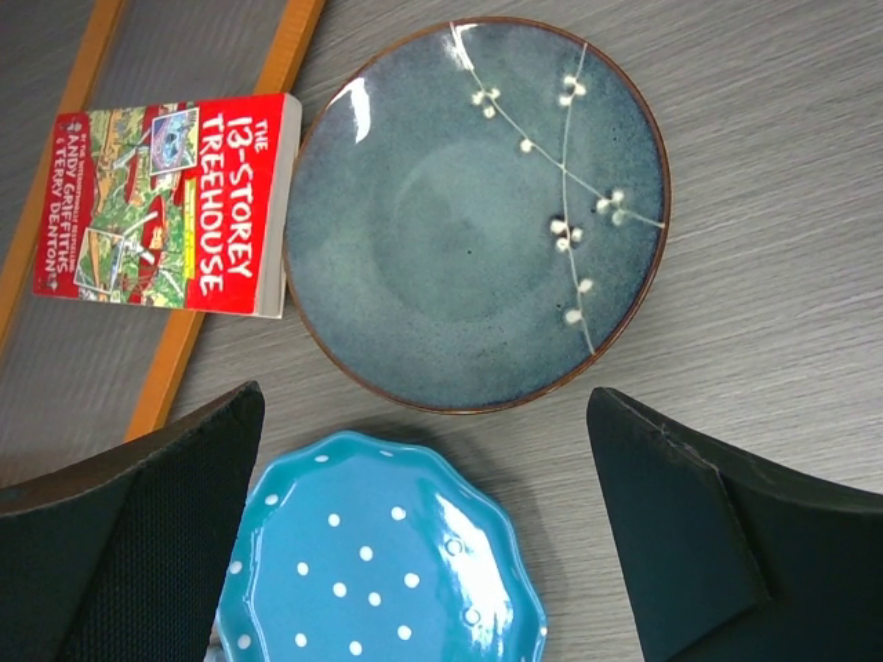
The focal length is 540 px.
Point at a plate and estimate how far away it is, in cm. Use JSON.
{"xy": [479, 203], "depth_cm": 30.8}
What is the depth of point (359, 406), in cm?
32.6
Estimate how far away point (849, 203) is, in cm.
25.0
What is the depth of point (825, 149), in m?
0.255
